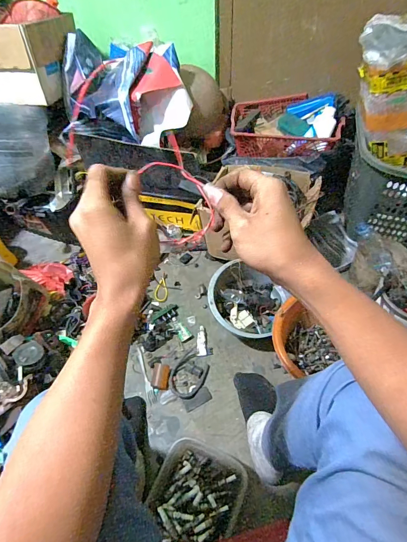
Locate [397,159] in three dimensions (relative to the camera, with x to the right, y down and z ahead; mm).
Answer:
(535, -307, 896)

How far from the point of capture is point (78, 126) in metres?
0.935

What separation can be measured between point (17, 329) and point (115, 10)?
1002mm

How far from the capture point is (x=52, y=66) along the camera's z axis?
0.917 metres

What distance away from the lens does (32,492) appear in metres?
0.231

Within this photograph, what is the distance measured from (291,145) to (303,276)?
0.841m

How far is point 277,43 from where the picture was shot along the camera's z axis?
1024mm

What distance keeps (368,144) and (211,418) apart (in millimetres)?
838

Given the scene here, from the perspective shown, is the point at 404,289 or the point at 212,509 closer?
the point at 212,509

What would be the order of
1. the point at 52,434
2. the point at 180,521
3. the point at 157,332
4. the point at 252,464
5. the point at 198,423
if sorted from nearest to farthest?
the point at 52,434, the point at 180,521, the point at 252,464, the point at 198,423, the point at 157,332

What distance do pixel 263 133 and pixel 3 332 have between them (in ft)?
2.994

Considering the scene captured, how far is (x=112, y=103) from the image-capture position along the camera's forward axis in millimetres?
861

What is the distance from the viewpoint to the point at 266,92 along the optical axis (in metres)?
1.127

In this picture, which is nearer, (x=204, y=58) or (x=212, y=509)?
(x=212, y=509)

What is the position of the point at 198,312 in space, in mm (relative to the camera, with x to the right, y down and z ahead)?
(-14, 124, 968)

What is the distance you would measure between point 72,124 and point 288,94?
71.1 cm

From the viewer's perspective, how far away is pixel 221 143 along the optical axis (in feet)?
3.580

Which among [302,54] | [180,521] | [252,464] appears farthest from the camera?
[302,54]

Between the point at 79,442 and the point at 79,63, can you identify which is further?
the point at 79,63

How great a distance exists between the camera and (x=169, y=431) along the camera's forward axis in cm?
77.2

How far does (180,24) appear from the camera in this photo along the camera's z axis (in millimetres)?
1018

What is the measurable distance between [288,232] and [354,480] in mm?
258

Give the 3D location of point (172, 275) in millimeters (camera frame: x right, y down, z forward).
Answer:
(-100, 15, 1057)
